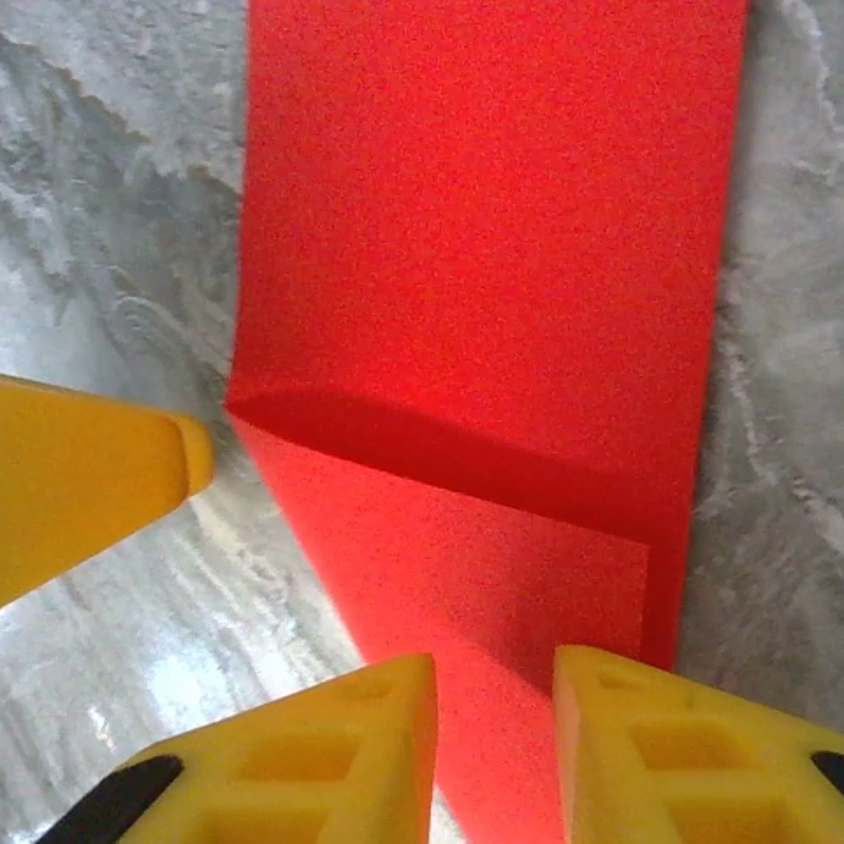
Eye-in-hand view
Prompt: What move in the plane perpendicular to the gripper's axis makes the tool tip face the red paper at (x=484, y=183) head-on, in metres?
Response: left 0.002 and up 0.060

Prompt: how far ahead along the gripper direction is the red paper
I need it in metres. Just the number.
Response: 0.041

